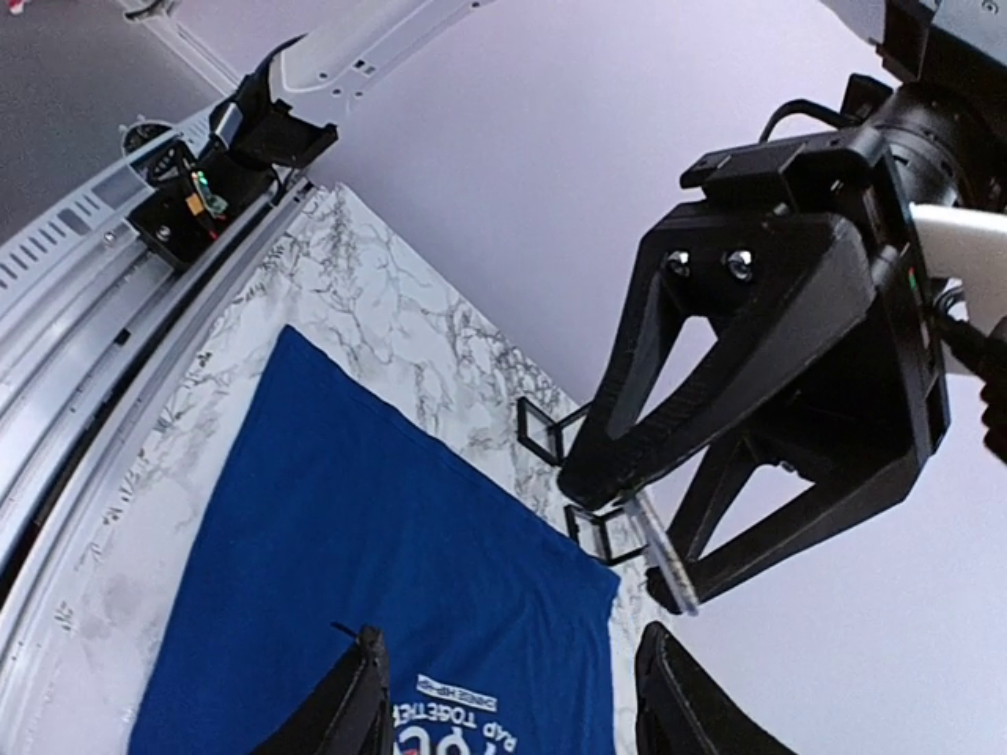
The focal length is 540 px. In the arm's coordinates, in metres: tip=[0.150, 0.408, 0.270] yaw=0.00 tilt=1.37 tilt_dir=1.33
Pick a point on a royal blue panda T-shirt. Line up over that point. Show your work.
Royal blue panda T-shirt: at (362, 535)
Spot straight below the gripper: (155, 706)
Gap right in the picture ≈ 0.110 m
Gap up in the picture ≈ 0.163 m
Picture right, in the arm's axes = (cos(yaw), sin(yaw)) = (cos(0.00), sin(0.00)) = (1.000, 0.000)
Picture up, in the arm's axes = (-sin(yaw), cos(yaw)) = (0.000, 1.000)
Move = gap right × picture right + gap up × picture up = 0.110 × (1.000, 0.000) + 0.163 × (0.000, 1.000) = (0.110, 0.163) m
Target = tip + move = (0.150, 0.408) + (0.110, 0.163) = (0.260, 0.571) m
Length of the move = √(0.110² + 0.163²) = 0.197 m
Lined up before the move (within 0.02 m)? 0.197 ≥ 0.02, so no
